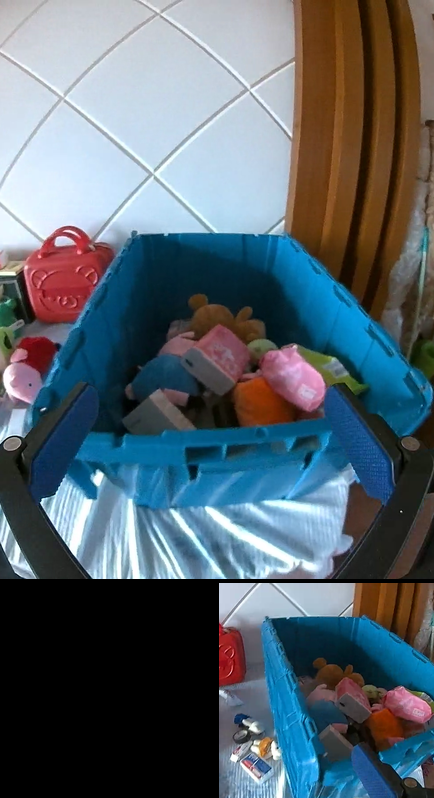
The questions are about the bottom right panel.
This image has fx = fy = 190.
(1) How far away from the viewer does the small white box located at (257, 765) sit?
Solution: 17.5 in.
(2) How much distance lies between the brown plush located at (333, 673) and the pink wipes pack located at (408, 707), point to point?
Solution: 10.6 in.
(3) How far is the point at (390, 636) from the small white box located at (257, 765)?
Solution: 22.1 in.
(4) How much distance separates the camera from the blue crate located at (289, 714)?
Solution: 11.2 in.
